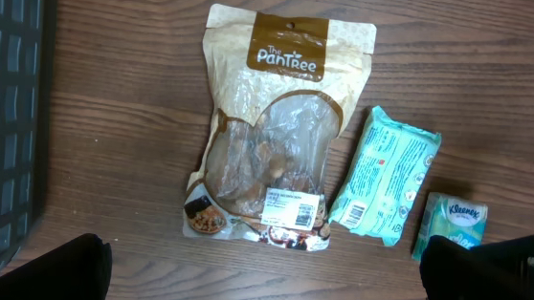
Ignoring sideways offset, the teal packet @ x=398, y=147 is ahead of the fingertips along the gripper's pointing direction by 0.190m.
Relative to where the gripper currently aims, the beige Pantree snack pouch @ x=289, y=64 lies 0.030m to the right and 0.013m up.
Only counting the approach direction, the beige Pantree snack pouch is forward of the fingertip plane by 0.212m.
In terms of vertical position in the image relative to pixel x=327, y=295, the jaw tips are further up.
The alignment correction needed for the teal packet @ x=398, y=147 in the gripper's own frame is 0.135m to the right and 0.060m down.
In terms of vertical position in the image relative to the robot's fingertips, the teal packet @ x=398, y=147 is further up.
